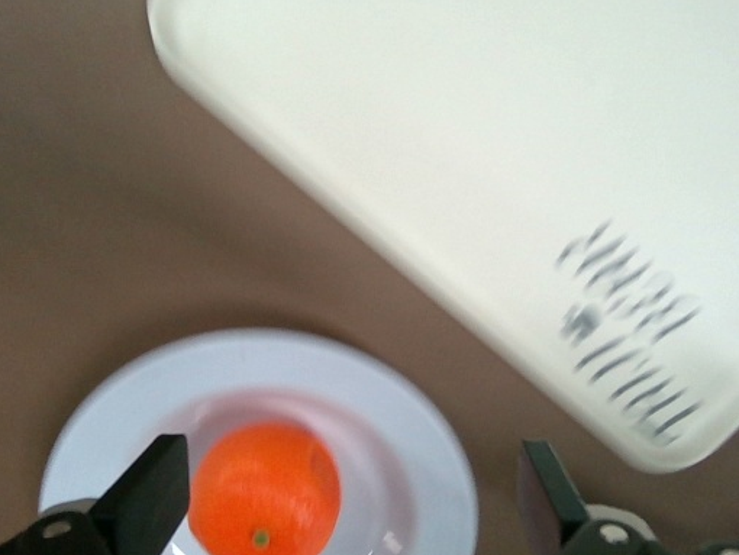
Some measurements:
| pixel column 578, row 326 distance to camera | 29.6 cm |
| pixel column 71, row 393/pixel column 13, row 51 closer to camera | Pixel column 13, row 51 |
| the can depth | No can visible |
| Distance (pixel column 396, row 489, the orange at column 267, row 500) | 8.5 cm |
